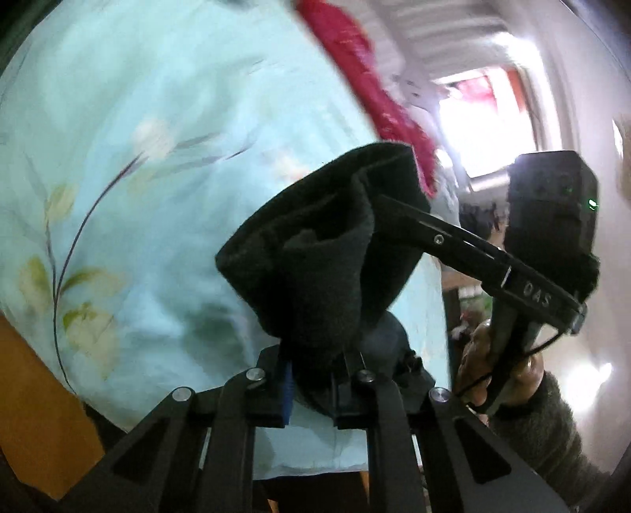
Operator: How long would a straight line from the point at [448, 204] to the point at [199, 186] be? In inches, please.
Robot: It's about 56.1 in.
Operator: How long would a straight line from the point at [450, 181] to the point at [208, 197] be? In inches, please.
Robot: It's about 70.8 in.
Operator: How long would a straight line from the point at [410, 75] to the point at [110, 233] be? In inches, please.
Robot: It's about 76.7 in.
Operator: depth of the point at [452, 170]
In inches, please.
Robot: Roughly 67.5 in from the viewpoint.
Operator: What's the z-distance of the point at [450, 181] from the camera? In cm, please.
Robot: Around 148.0 cm.
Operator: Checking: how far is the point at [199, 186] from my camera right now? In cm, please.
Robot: Its depth is about 15.4 cm.
